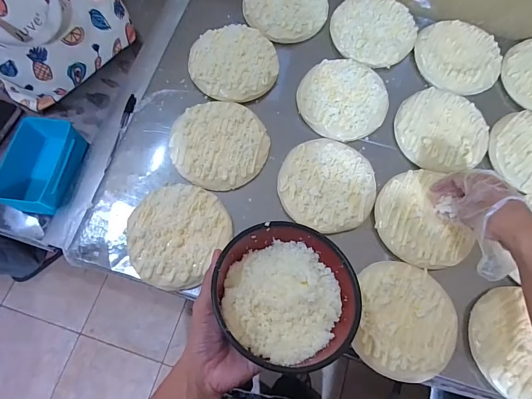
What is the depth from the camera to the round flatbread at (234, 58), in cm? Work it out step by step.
Edge pixels: (187, 65), (279, 65)
True size parallel to the image plane ≈ 15.4 cm
Apparent size = 279 − 187 = 92 px
Focal length ≈ 340 px
Depth = focal length × true size ÷ apparent size = 340 × 15.4 ÷ 92 = 56.9 cm
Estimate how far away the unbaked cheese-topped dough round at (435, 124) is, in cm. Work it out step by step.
Edge pixels: (394, 129), (489, 129)
True size parallel to the image plane ≈ 15.5 cm
Apparent size = 489 − 394 = 95 px
Depth = focal length × true size ÷ apparent size = 340 × 15.5 ÷ 95 = 55.5 cm
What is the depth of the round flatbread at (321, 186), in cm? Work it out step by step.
Edge pixels: (277, 186), (376, 186)
True size parallel to the image plane ≈ 14.9 cm
Apparent size = 376 − 277 = 99 px
Depth = focal length × true size ÷ apparent size = 340 × 14.9 ÷ 99 = 51.2 cm
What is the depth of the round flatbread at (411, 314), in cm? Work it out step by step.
Edge pixels: (403, 262), (403, 382)
True size parallel to the image plane ≈ 15.7 cm
Apparent size = 382 − 262 = 120 px
Depth = focal length × true size ÷ apparent size = 340 × 15.7 ÷ 120 = 44.5 cm
